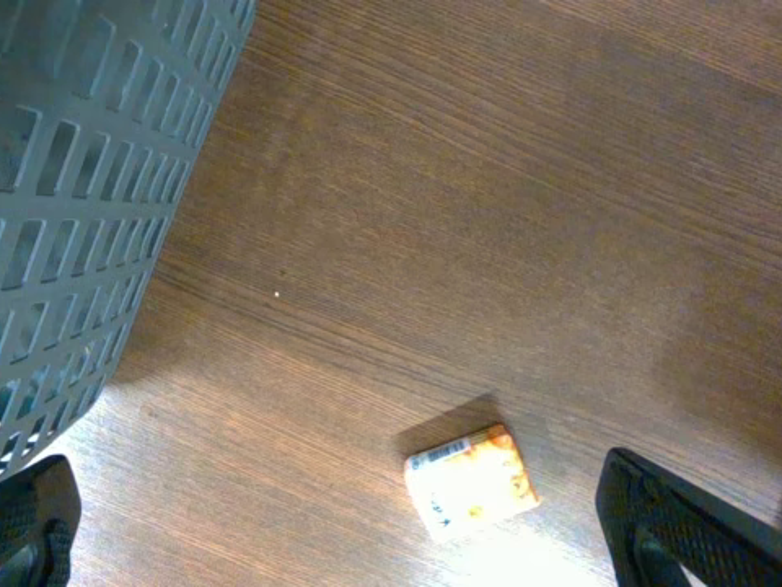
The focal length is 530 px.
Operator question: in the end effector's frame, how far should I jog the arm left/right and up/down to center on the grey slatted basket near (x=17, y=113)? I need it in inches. 4in to the left and 2in up.
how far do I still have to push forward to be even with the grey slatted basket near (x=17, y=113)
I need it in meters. 0.09m.
